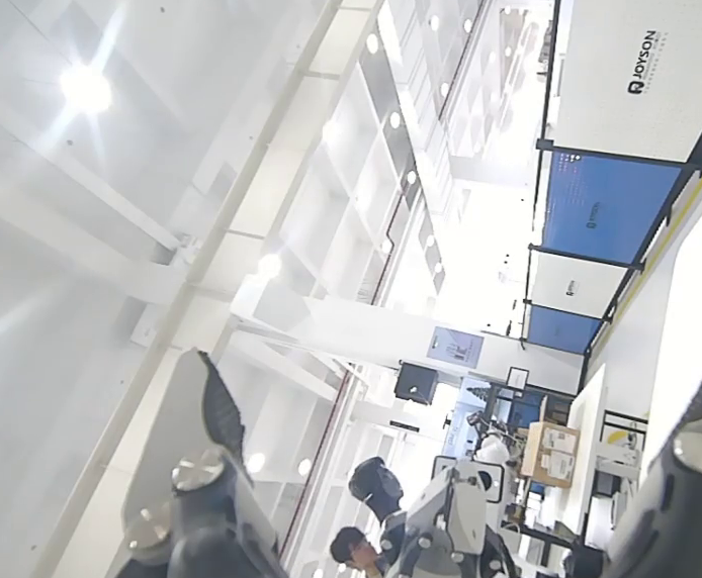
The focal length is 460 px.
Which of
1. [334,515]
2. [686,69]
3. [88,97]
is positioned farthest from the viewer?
[334,515]

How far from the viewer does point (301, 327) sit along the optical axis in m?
4.398

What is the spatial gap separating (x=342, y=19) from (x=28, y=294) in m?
3.231

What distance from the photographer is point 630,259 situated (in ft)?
8.739

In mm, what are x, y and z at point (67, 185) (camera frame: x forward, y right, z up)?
(3382, -1606, 602)

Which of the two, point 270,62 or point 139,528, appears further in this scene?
point 270,62

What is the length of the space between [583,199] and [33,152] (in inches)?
124.74

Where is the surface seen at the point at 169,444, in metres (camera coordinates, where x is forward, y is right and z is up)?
(0.098, -0.033, -0.030)

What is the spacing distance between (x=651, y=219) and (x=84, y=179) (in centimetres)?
348.6

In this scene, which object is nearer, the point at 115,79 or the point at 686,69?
the point at 686,69

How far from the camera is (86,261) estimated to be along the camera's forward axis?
11.724 feet

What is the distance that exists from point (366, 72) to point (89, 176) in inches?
101.81

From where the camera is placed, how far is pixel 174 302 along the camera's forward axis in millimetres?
3956

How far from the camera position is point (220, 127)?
411.9cm

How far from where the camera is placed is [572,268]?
119.61 inches

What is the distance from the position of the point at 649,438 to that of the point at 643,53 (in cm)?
193.3

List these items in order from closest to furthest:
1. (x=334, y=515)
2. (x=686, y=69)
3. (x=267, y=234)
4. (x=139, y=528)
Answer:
(x=139, y=528)
(x=686, y=69)
(x=267, y=234)
(x=334, y=515)

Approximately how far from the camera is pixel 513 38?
5174mm

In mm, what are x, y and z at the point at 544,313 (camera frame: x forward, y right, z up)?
(3638, 1678, -216)

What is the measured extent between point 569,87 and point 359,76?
287.1cm

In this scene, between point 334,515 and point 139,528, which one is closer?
point 139,528

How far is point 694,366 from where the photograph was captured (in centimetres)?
40.9

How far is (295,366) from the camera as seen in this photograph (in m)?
4.818
